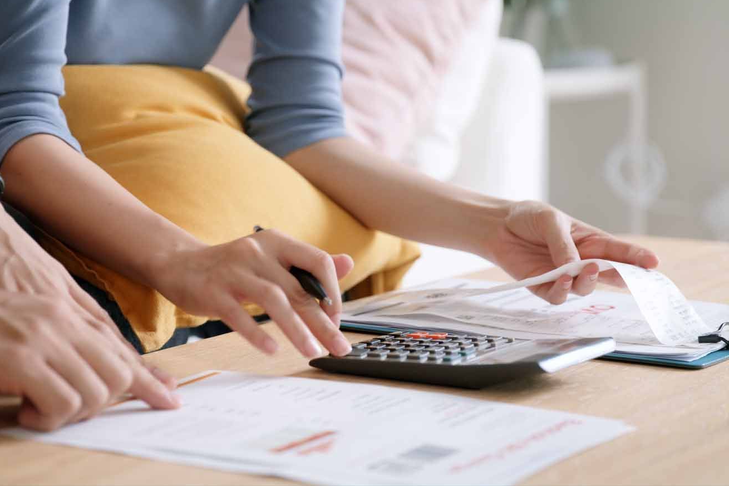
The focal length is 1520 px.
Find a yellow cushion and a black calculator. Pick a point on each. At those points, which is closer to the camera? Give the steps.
Yellow cushion: at (183, 174), depth ≈ 104.3 cm
Black calculator: at (461, 358), depth ≈ 81.8 cm
Comparison: 81.8 < 104.3
Closer to the camera: black calculator
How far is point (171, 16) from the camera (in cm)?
122.4
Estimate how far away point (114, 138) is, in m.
1.094
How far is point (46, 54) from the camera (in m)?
1.034
